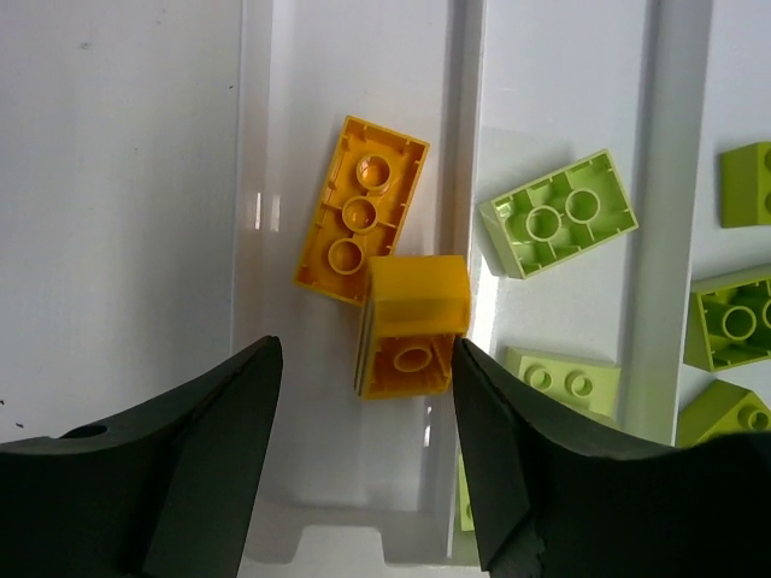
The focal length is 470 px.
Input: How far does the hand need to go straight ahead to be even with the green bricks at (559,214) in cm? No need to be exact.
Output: 5 cm
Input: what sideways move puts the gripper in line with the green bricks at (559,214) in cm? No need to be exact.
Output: Right by 7 cm
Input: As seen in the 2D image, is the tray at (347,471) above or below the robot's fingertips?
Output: Below
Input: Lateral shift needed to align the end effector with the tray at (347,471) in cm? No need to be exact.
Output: Left by 1 cm
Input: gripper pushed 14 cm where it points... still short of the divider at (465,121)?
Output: No
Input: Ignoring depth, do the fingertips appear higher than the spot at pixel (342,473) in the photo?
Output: Yes
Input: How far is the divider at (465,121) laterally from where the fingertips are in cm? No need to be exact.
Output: Right by 4 cm
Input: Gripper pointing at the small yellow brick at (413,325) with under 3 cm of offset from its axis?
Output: Yes
